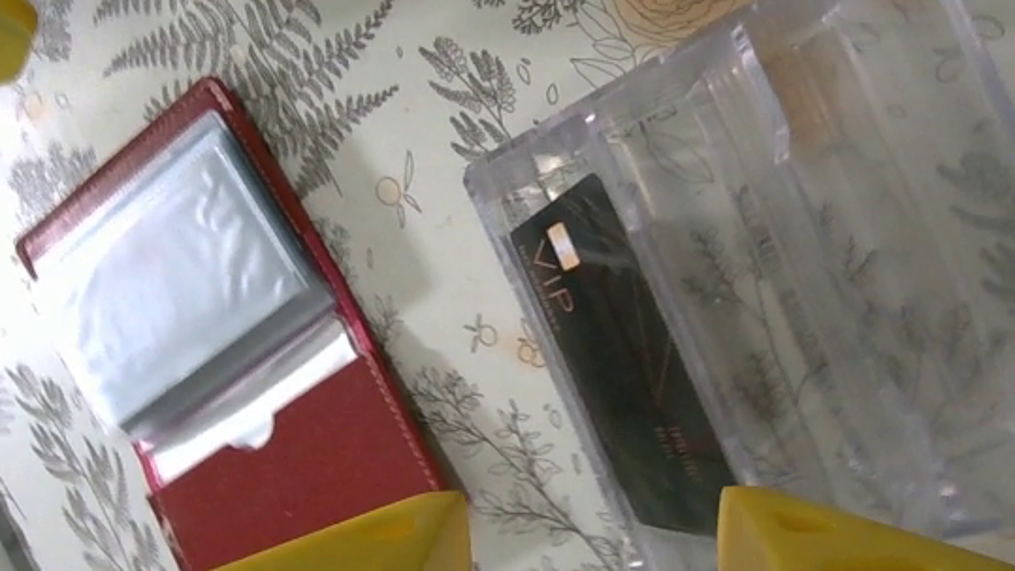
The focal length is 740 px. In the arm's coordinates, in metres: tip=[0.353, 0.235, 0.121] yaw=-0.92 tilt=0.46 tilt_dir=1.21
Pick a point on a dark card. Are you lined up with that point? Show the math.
Dark card: pixel (658, 438)
Spot straight below the gripper: (672, 389)
Offset right in the image ≈ -0.004 m
Offset up in the image ≈ -0.012 m
Image right, in the arm's axes = (cos(yaw), sin(yaw)) = (cos(-0.92), sin(-0.92)) = (0.606, -0.796)
Image up, in the arm's axes = (-sin(yaw), cos(yaw)) = (0.796, 0.606)
Move = offset right × image right + offset up × image up = -0.004 × (0.606, -0.796) + (-0.012) × (0.796, 0.606) = (-0.012, -0.004) m
Target = tip + move = (0.353, 0.235) + (-0.012, -0.004) = (0.341, 0.231) m
Length of the move = √((-0.012)² + (-0.004)²) = 0.013 m
Lined up (within 0.02 m)? 0.013 < 0.02, so yes
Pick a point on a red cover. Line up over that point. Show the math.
Red cover: pixel (343, 453)
Spot straight below the gripper: (672, 389)
Offset right in the image ≈ -0.105 m
Offset up in the image ≈ -0.033 m
Image right, in the arm's axes = (cos(yaw), sin(yaw)) = (cos(-0.92), sin(-0.92)) = (0.606, -0.796)
Image up, in the arm's axes = (-sin(yaw), cos(yaw)) = (0.796, 0.606)
Move = offset right × image right + offset up × image up = -0.105 × (0.606, -0.796) + (-0.033) × (0.796, 0.606) = (-0.090, 0.064) m
Target = tip + move = (0.353, 0.235) + (-0.090, 0.064) = (0.263, 0.299) m
Length of the move = √((-0.090)² + 0.064²) = 0.110 m
Lined up before moving (within 0.02 m)? 0.110 ≥ 0.02, so no
